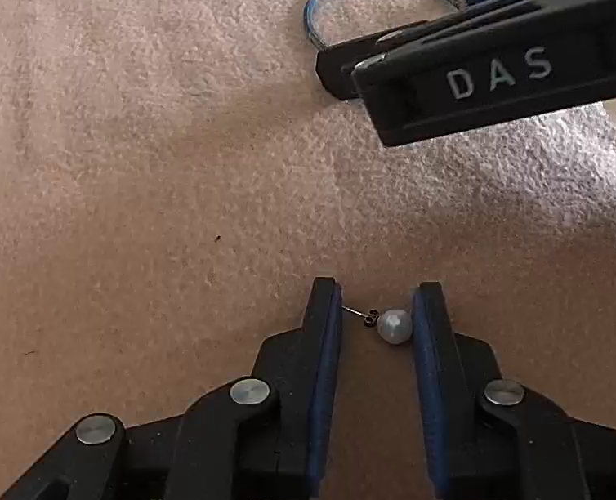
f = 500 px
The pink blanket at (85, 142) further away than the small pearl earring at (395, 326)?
Yes

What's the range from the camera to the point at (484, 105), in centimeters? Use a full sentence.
Along the camera's viewing axis, the point at (484, 105) is 9.0 centimeters out.

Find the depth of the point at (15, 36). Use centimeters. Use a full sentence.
From the viewpoint of this photo, the point at (15, 36) is 17.2 centimeters away.

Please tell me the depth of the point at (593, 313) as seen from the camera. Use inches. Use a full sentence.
The depth of the point at (593, 313) is 5.0 inches.

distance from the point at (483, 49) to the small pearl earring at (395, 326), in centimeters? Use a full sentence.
From the point at (483, 49) to the small pearl earring at (395, 326) it is 6.7 centimeters.

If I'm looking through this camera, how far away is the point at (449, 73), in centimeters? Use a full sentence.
The camera is separated from the point at (449, 73) by 9.0 centimeters.

